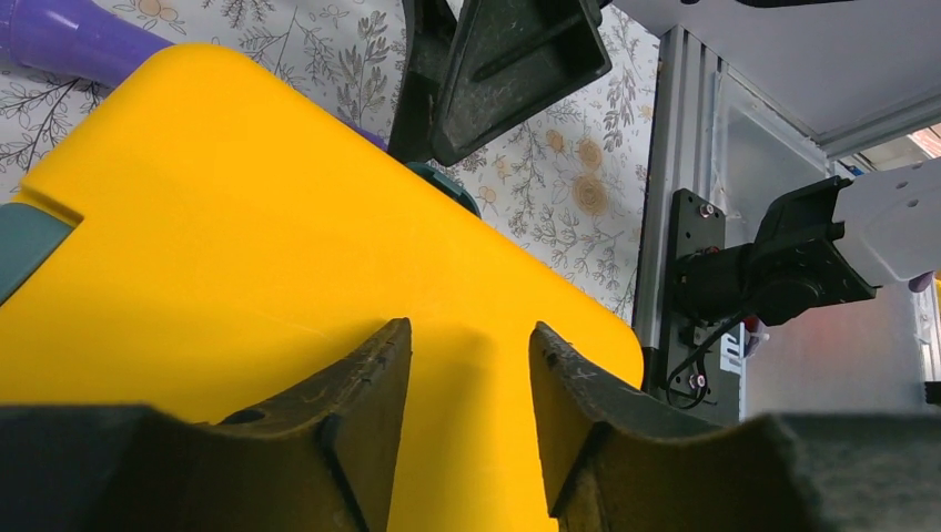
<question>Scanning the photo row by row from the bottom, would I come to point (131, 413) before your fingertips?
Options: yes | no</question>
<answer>yes</answer>
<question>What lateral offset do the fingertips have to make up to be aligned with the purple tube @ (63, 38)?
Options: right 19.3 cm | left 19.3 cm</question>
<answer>left 19.3 cm</answer>
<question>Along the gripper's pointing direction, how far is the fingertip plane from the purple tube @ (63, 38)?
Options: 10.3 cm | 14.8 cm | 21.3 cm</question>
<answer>14.8 cm</answer>
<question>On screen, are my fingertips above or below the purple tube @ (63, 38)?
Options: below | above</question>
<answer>below</answer>
